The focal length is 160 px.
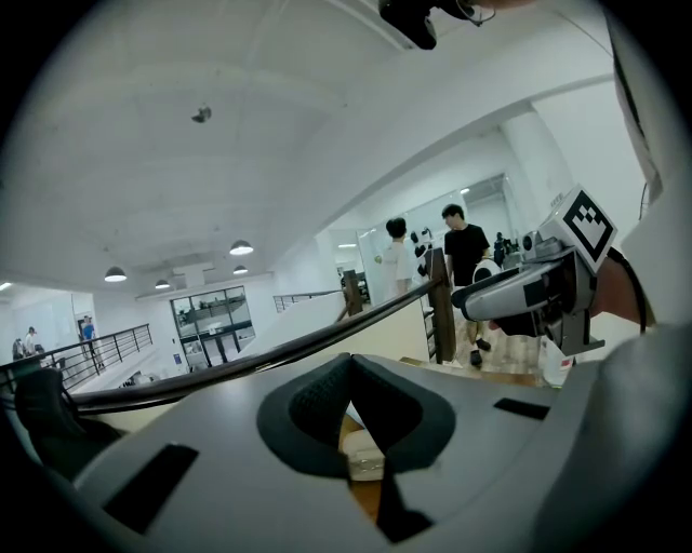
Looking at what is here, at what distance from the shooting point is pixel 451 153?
7.482 ft

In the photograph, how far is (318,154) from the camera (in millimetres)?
2320

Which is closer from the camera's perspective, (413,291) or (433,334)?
(413,291)

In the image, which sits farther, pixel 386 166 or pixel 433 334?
pixel 386 166

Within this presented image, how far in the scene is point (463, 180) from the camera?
93.89 inches

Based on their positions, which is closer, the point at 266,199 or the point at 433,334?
the point at 433,334

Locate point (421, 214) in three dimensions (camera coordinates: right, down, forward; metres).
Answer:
(1.571, -1.313, 3.253)

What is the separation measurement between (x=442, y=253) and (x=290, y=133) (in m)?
2.86

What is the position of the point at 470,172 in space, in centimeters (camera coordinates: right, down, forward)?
(218.3, -183.7, 222.4)

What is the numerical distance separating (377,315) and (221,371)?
0.65 metres

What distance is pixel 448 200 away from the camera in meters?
2.74

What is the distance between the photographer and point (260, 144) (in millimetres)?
2079

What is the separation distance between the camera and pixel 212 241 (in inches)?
176.47

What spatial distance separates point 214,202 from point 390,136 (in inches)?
152.81

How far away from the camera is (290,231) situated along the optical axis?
3.77m

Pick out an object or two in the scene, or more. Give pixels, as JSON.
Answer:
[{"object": "case", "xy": [362, 459]}]

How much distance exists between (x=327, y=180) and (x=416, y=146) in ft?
4.84

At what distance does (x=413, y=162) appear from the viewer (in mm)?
1351
